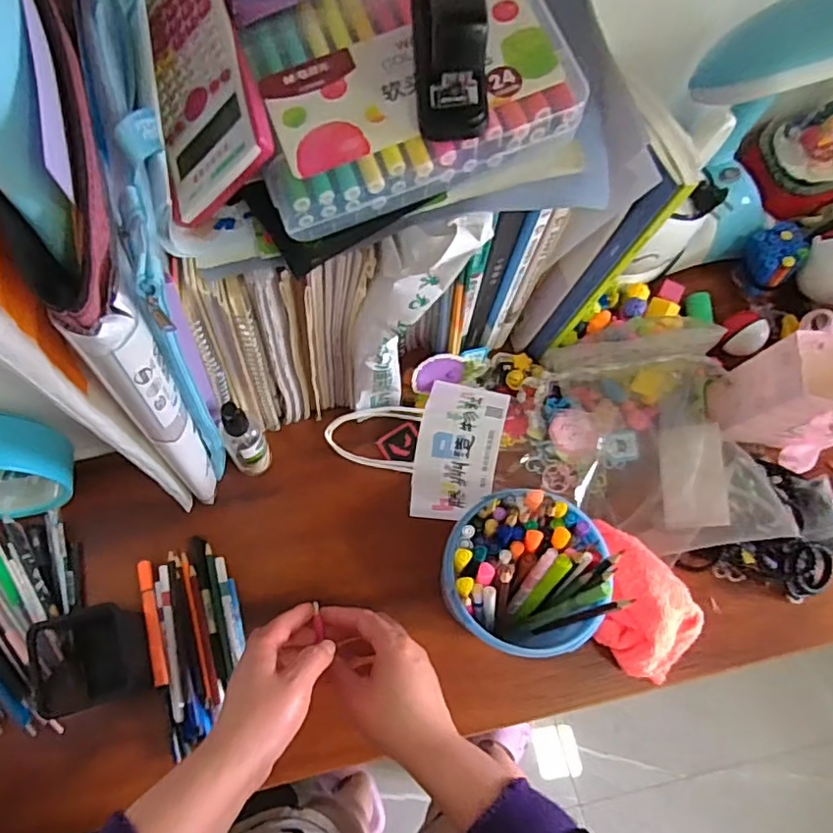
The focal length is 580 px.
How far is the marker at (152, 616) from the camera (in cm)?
56.4
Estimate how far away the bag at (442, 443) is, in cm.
59.8
